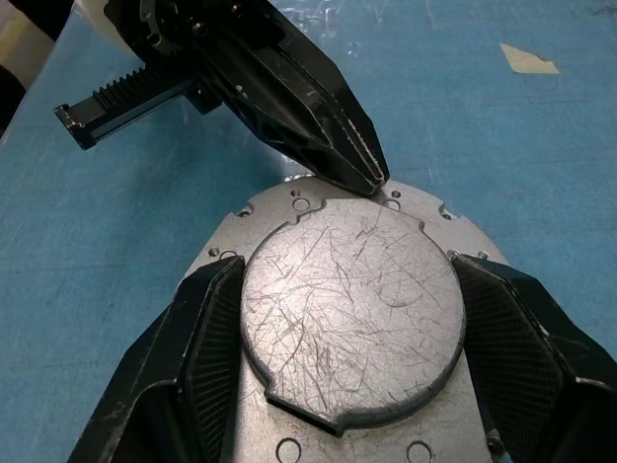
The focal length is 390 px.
The lid at (350, 301) lies at roughly nine centimetres from the camera.
The spot at (372, 409) appears at a camera distance of seven centimetres.
Measured in 3D, the distance from the spot at (468, 142) to the lid at (350, 301) is thirteen centimetres.
Measured from the camera, the closer of the spot at (601, 275) and the spot at (270, 173) is the spot at (601, 275).
The camera is separated from the spot at (145, 154) by twenty centimetres.
Looking at the spot at (584, 178) and the spot at (425, 347), what sits nearer the lens is the spot at (425, 347).
The z-distance from the camera to the spot at (468, 142) is nineteen centimetres.
